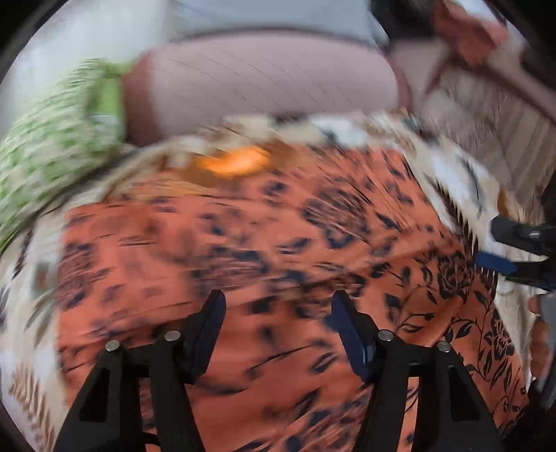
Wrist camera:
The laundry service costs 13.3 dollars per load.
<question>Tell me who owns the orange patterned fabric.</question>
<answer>Can't tell from the photo</answer>
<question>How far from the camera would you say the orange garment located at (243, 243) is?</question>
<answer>0.214 meters</answer>
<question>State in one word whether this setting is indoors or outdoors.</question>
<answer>Indoors</answer>
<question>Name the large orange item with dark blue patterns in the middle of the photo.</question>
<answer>a patterned garment or cloth</answer>
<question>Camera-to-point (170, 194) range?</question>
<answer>0.253 meters</answer>
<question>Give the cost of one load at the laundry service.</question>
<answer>13.3 dollars</answer>
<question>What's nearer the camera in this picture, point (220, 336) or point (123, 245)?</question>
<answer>Point (220, 336)</answer>
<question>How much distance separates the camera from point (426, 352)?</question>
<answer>0.060 meters</answer>
